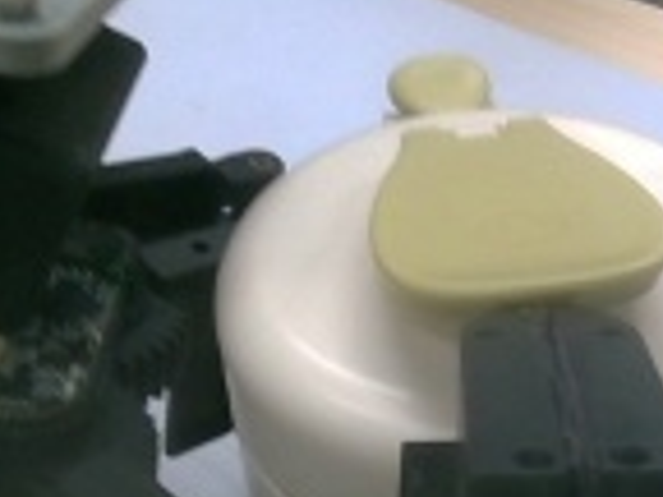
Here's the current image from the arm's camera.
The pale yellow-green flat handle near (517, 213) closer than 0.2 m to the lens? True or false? true
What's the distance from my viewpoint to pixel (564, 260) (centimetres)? about 10.2 cm
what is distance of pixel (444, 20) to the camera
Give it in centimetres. about 45.7 cm
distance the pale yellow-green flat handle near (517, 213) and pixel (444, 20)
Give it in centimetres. about 35.8 cm
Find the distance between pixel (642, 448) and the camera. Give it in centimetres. about 7.5 cm
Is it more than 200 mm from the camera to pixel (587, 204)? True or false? false
